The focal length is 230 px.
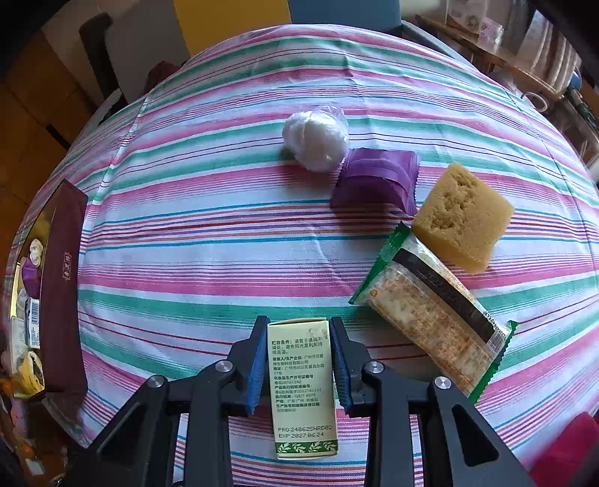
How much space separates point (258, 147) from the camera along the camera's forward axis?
0.194 m

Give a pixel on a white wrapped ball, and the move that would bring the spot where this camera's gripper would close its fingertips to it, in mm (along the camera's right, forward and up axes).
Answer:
(315, 141), offset (12, 26, 127)

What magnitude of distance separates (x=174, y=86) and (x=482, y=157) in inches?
17.91

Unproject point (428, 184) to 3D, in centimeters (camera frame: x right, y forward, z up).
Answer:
(10.8, 16.0, 6.4)

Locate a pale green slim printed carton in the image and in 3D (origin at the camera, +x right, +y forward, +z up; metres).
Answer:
[303,390], at (0.003, 0.094, -0.059)

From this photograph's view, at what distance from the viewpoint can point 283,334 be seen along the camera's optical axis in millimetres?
106

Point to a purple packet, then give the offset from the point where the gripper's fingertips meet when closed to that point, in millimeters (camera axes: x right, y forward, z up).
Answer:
[378,184], offset (50, 5, 86)

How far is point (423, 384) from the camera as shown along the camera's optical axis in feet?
0.226

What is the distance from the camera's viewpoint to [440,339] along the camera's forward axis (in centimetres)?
10.1

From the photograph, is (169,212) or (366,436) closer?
(366,436)

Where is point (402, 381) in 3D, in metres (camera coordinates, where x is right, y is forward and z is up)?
(0.038, 0.069, -0.043)

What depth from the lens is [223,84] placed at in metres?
0.248

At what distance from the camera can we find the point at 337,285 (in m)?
0.143

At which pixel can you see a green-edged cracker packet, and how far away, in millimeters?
(431, 315), 106 millimeters

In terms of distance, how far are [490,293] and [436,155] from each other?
0.131 m

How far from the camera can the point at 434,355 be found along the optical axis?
100 mm

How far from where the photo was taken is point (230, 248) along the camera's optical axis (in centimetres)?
16.2

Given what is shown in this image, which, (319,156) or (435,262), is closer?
(435,262)

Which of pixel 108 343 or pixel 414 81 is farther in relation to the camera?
pixel 414 81

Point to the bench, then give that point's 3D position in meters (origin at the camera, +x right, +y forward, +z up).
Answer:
[210,225], at (-0.069, 0.171, 0.029)

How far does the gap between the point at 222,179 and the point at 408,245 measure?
15.7cm

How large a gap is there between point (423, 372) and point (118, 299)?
244 mm
